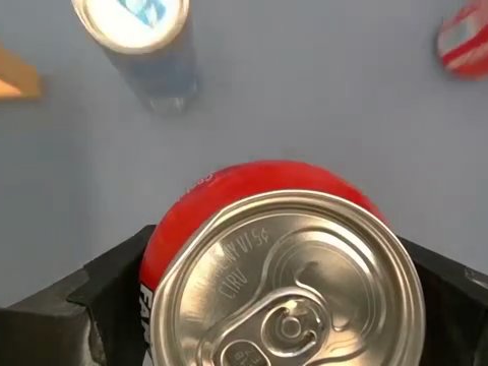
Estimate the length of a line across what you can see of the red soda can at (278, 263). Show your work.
Physical span ≈ 6.1 cm
Edges: (142, 263), (412, 263)
Apparent span = 412 - 142 = 270 px
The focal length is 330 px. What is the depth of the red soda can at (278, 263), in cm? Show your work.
Distance = focal length × physical span / apparent span = 330 × 6.1 / 270 = 7.5 cm
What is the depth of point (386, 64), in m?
0.31
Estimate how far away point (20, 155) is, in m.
0.28
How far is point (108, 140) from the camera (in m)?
0.28
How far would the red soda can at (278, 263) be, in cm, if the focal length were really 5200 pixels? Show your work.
Distance = focal length × physical span / apparent span = 5200 × 6.1 / 270 = 117.5 cm
